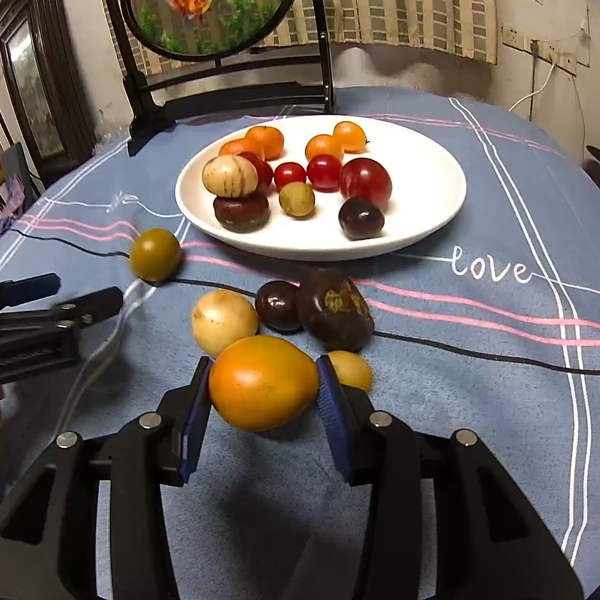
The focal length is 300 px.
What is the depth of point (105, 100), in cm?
114.7
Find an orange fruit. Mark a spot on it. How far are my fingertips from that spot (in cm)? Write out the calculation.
Where the fingertips would meet: pixel (269, 370), depth ≈ 12.9 cm
Orange fruit: pixel (264, 382), depth ≈ 9.7 cm
Forward = object depth − fingertip depth = 9.7 − 12.9 = -3.2 cm
Right of the fingertips ≈ -0.2 cm
Down from the fingertips ≈ -0.5 cm
Total distance = √(forward² + right² + down²) = √((-3.2)² + (-0.2)² + (-0.5)²) = 3.2 cm
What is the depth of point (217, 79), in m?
0.97
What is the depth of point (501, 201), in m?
0.20
